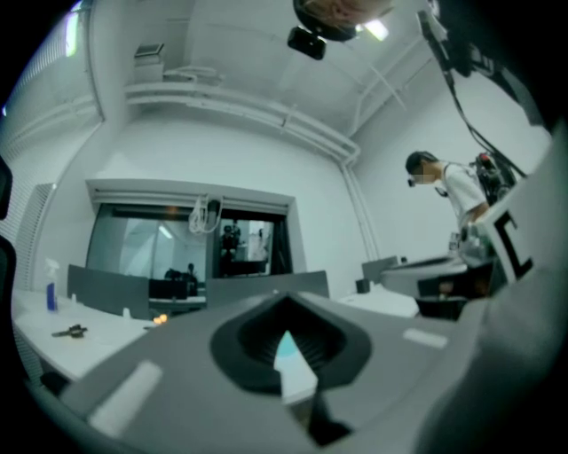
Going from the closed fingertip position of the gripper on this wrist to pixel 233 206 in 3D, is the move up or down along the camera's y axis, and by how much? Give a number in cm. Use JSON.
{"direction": "up", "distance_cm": 25.9}

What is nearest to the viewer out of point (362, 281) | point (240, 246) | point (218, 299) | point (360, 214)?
point (218, 299)

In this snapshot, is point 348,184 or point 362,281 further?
point 348,184

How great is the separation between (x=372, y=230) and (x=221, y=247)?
6.549 ft

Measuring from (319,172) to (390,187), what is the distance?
1.098 meters

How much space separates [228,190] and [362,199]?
74.96 inches

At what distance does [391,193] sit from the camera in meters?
1.603

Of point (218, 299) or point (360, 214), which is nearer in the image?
point (218, 299)

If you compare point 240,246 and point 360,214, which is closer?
point 240,246

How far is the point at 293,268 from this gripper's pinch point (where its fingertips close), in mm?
1261

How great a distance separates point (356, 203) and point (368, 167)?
2.504 feet

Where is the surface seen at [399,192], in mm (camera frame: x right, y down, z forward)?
(1602, -486, 1500)

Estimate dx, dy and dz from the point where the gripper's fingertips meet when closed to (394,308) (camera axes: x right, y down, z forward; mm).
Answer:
(521, 339, 370)

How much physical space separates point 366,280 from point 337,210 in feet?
3.091

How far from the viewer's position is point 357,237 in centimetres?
162.7

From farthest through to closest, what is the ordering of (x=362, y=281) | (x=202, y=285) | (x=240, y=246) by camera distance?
(x=240, y=246)
(x=202, y=285)
(x=362, y=281)

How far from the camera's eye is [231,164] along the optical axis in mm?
1182

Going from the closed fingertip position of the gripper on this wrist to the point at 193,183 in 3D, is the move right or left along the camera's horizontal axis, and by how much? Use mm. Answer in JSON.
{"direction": "left", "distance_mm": 777}

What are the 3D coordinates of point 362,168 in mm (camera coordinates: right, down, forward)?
(1359, -1033, 2047)

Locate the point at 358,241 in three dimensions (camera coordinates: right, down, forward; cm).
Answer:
(96.3, 18.6, 161.0)

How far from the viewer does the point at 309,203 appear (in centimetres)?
143.5

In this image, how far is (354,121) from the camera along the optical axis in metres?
1.792

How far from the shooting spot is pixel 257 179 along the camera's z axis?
124.7cm

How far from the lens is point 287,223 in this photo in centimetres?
147.7

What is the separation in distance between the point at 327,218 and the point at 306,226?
353 mm

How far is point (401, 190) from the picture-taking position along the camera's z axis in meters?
1.474

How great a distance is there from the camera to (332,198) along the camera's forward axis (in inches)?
66.25
